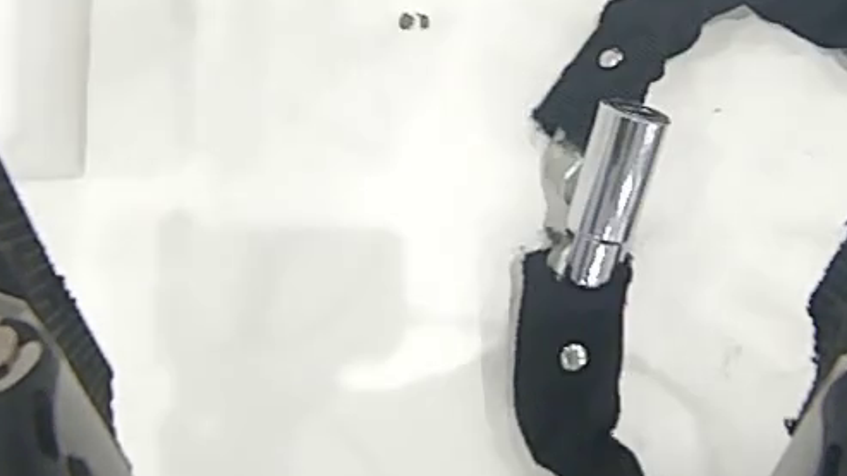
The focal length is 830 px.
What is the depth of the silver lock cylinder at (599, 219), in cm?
21.5
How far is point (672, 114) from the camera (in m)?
0.25
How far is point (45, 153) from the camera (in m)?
0.22
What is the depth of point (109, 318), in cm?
23.3
